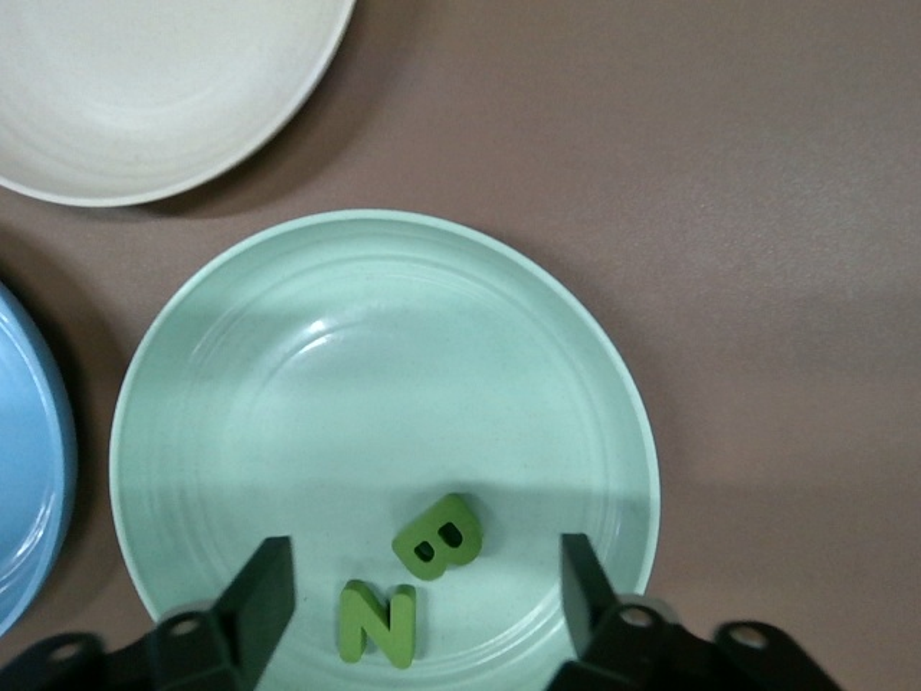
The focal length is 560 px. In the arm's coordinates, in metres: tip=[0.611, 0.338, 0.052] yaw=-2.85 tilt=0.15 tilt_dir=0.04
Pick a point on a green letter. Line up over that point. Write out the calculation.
Green letter: at (446, 536)
Where the gripper would land: (451, 496)
Gap right in the picture ≈ -0.002 m
Gap up in the picture ≈ -0.017 m
Picture right, in the arm's axes = (cos(yaw), sin(yaw)) = (cos(-2.85), sin(-2.85)) = (-0.958, -0.287)
Picture up, in the arm's axes = (-sin(yaw), cos(yaw)) = (0.287, -0.958)
Move = gap right * picture right + gap up * picture up = -0.002 * (-0.958, -0.287) + (-0.017) * (0.287, -0.958) = (-0.003, 0.017) m
Goal = tip + move = (0.611, 0.338) + (-0.003, 0.017) = (0.608, 0.355) m
Length of the move = sqrt((-0.003)^2 + 0.017^2) = 0.017 m
Lined up before the move (within 0.02 m)? 0.017 < 0.02, so yes
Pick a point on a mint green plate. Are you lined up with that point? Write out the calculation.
Mint green plate: at (363, 366)
Where the gripper would land: (451, 496)
Gap right in the picture ≈ -0.035 m
Gap up in the picture ≈ 0.048 m
Picture right, in the arm's axes = (cos(yaw), sin(yaw)) = (cos(-2.85), sin(-2.85)) = (-0.958, -0.287)
Picture up, in the arm's axes = (-sin(yaw), cos(yaw)) = (0.287, -0.958)
Move = gap right * picture right + gap up * picture up = -0.035 * (-0.958, -0.287) + 0.048 * (0.287, -0.958) = (0.047, -0.036) m
Goal = tip + move = (0.611, 0.338) + (0.047, -0.036) = (0.658, 0.302) m
Length of the move = sqrt(0.047^2 + (-0.036)^2) = 0.059 m
Lined up (within 0.02 m)? 0.059 >= 0.02, so no
